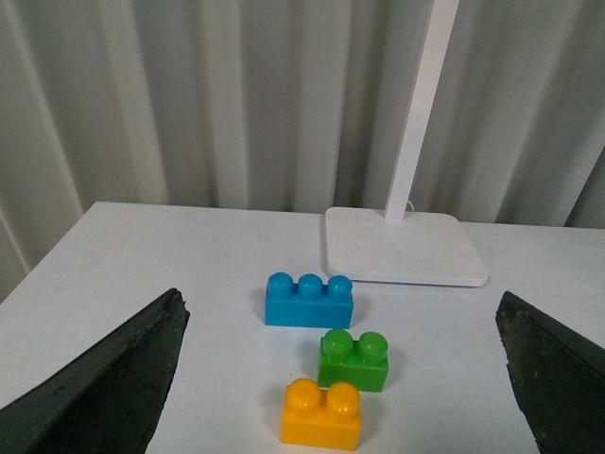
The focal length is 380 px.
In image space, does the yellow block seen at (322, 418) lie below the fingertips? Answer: Yes.
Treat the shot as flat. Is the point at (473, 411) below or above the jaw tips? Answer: Below.
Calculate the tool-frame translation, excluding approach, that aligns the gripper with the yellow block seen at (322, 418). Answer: 0.7 cm to the right and 20.8 cm down.
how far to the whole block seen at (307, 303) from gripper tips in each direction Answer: 0.3 cm to the left, 20.1 cm down and 23.4 cm forward.
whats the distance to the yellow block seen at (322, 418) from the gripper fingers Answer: 23.3 cm.
